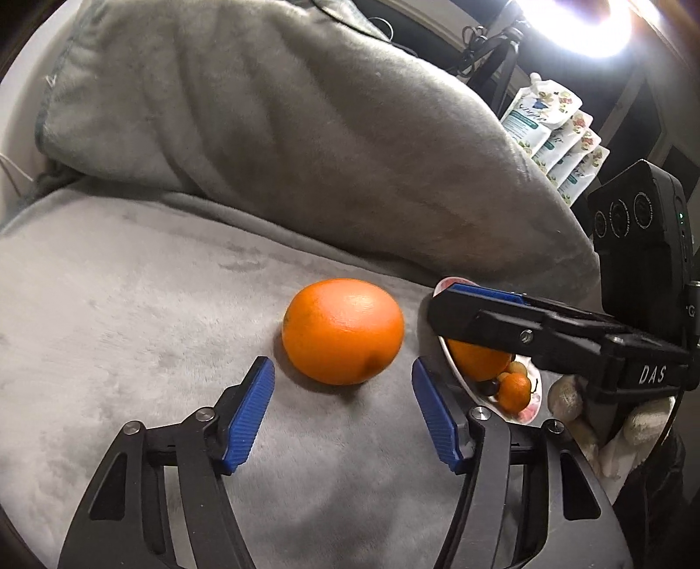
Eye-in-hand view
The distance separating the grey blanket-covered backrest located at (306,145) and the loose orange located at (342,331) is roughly 5.3 inches.
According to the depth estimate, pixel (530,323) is 3.1 inches from the camera.
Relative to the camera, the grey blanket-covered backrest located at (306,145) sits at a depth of 6.9 inches.
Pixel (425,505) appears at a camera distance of 5.1 inches.
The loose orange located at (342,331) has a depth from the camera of 5.2 inches.
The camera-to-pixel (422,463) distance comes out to 6.0 inches.
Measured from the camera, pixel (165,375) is 4.6 inches away.
